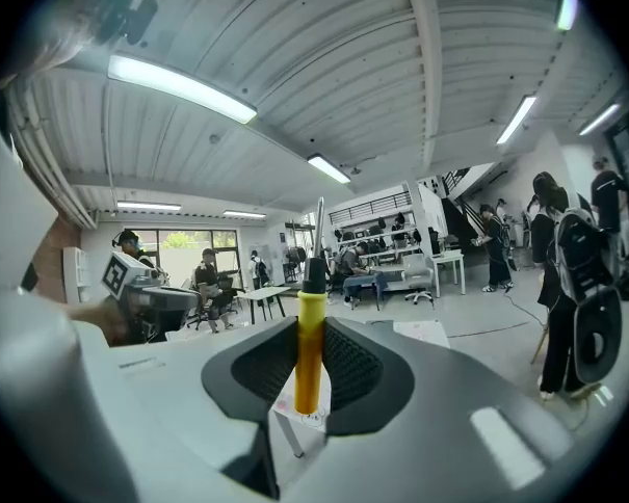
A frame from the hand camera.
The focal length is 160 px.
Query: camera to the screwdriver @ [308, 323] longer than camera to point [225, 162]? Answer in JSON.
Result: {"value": false}
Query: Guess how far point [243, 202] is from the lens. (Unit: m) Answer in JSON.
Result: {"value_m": 3.32}
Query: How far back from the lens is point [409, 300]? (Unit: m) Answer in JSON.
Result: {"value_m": 2.78}
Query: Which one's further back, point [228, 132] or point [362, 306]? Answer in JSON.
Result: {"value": "point [362, 306]"}
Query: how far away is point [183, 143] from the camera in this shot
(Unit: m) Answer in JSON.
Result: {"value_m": 1.36}
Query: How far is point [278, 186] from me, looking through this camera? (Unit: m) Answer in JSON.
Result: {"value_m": 3.24}
